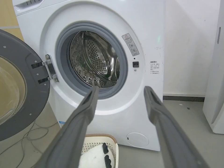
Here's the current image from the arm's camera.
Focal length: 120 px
### The spot at <190, 39> or the spot at <104, 123>: which one is farther away from the camera?
the spot at <190, 39>

### Not the pixel distance, the real one: how far is the spot at <201, 118> from the spot at <104, 101>? Use centimetres.
68.0 cm

### I need the actual distance from the spot at <104, 123> to the spot at <186, 116>, not the on-screen one. Use centimetres.
59.2 cm

### How far off is the spot at <135, 76> from whoever took this picture? Use centimetres.
44.4 cm

